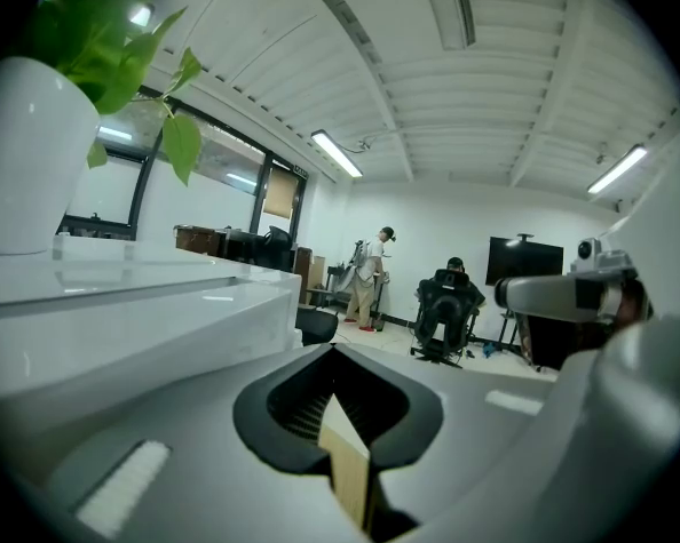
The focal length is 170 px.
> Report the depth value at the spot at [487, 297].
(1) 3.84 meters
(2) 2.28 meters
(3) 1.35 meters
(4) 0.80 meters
(2) 2.28 meters
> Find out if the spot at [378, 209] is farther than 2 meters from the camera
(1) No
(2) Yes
(2) Yes
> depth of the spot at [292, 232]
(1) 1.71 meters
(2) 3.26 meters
(2) 3.26 meters
